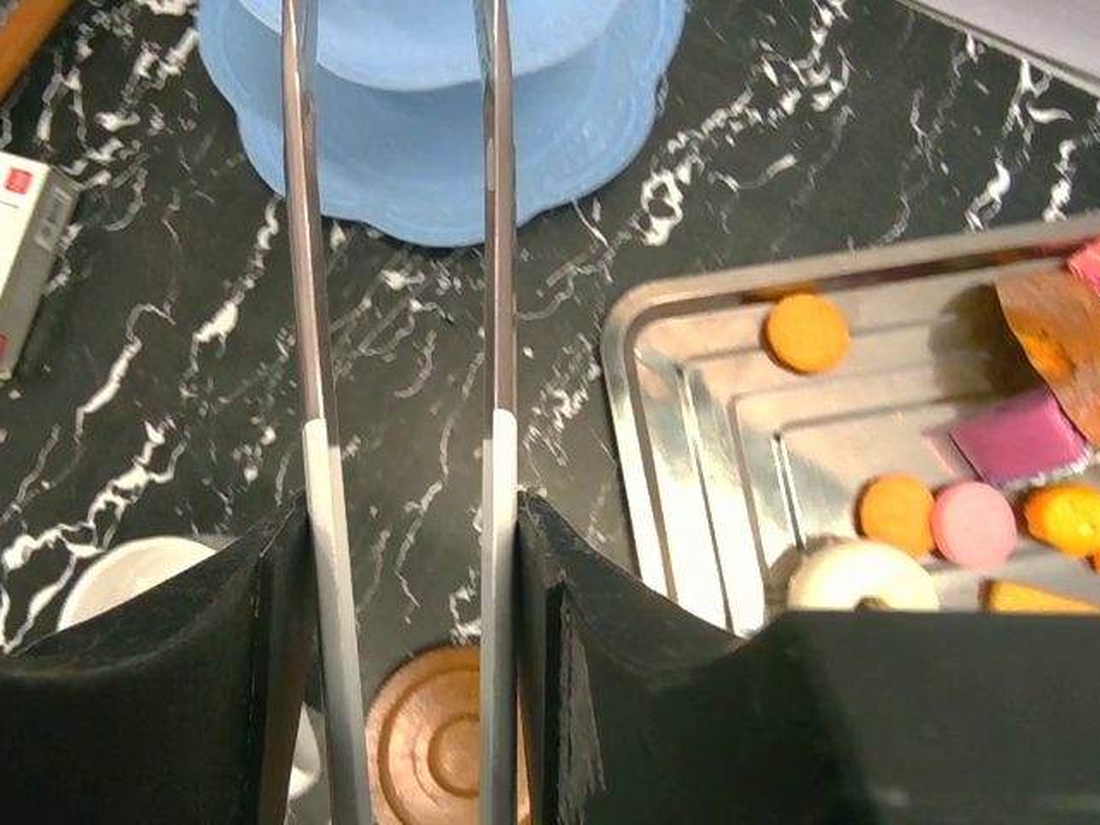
- With pixel rows counted downward from the top edge, which has the larger row number, the orange pastry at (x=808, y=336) or the white donut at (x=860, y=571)?
= the white donut
- If you cut the picture in two and binned the half without the white donut, which half, left or right, did you bin?
= left
- Would the horizontal pixel coordinate of the centre be smaller than that of the orange pastry?
= yes
